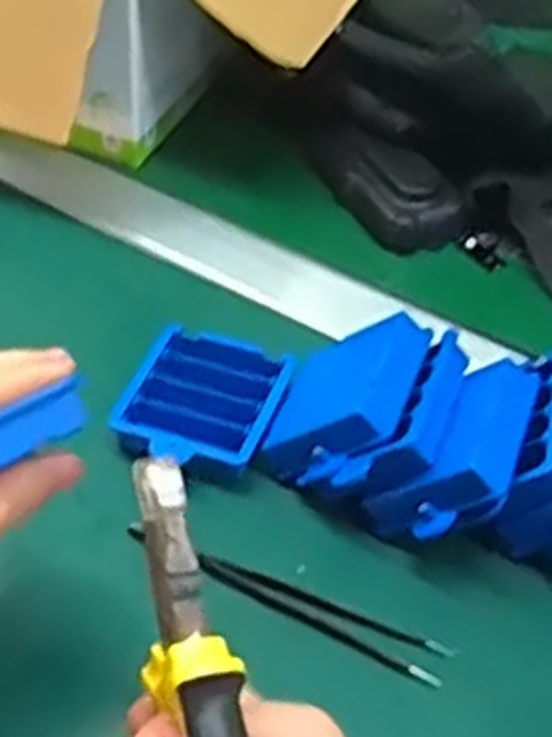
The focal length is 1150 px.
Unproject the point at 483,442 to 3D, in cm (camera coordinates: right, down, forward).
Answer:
(7.8, 2.8, 44.0)

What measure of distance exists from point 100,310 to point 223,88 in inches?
10.10

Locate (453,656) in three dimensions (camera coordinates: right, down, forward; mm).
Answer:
(67, 109, 434)

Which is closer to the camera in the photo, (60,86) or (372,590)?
(372,590)

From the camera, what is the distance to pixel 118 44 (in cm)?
59.3

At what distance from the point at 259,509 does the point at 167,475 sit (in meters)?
0.139

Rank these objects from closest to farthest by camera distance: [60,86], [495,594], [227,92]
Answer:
[495,594]
[60,86]
[227,92]

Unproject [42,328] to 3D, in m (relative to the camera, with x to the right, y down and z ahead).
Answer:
(-0.116, -0.020, 0.566)

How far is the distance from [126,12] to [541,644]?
36.2 centimetres

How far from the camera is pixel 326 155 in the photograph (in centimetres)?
63.4

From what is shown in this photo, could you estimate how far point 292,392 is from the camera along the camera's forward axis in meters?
0.497

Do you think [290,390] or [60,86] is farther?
[60,86]

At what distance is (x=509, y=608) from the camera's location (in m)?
0.453

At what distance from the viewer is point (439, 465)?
1.445 feet

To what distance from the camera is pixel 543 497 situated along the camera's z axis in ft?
1.459

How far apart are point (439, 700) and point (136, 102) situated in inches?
13.91

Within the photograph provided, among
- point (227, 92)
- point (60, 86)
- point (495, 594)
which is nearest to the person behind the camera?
point (495, 594)

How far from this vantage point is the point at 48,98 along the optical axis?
1.888 ft

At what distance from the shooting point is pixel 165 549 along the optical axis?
333 mm

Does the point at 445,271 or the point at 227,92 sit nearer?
the point at 445,271

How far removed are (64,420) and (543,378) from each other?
203 millimetres

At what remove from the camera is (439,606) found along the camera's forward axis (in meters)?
0.454

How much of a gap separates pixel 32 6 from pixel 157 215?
0.404ft
